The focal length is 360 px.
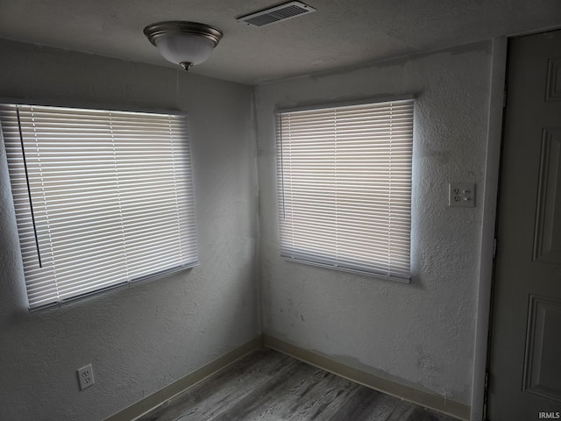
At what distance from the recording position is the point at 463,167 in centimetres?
191

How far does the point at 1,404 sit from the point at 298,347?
1823 millimetres

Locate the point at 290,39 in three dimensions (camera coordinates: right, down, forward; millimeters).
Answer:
(47, -799, 1689)

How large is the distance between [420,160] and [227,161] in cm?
130

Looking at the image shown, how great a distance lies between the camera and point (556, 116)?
1647 mm

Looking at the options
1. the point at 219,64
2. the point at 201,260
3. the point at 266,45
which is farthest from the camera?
the point at 201,260

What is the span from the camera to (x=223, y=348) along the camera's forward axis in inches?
106

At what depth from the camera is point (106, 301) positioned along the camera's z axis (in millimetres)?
2004

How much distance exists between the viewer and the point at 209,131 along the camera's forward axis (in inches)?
96.7

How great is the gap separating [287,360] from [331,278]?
2.62 feet

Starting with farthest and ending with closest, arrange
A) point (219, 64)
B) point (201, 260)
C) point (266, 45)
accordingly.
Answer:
point (201, 260)
point (219, 64)
point (266, 45)

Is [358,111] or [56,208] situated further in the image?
[358,111]

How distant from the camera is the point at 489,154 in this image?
1.81m

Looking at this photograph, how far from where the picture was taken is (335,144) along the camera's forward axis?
2.33 m

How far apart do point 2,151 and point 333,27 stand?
1551 mm

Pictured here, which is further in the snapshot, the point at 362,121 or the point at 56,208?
the point at 362,121

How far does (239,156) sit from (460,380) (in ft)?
6.60

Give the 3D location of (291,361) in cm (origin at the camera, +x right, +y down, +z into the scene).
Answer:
(8, 116, 276)

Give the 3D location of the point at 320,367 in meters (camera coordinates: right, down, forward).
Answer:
(0.29, 1.16, 2.66)

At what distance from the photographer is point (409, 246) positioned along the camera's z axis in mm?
2125

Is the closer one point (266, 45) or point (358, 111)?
point (266, 45)

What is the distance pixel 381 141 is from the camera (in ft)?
7.02

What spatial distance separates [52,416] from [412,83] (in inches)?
102
